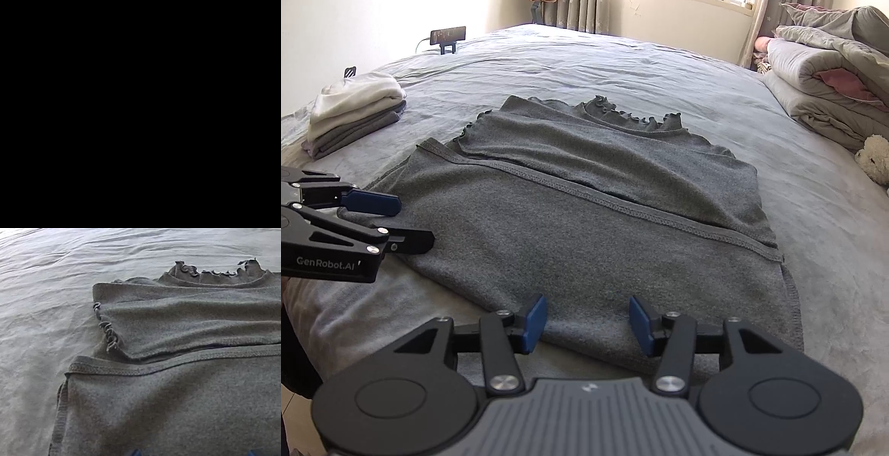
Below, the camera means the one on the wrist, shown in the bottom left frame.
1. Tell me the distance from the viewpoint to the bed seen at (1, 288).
0.449 metres
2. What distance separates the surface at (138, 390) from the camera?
0.192 metres
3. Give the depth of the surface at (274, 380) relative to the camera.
0.192 metres
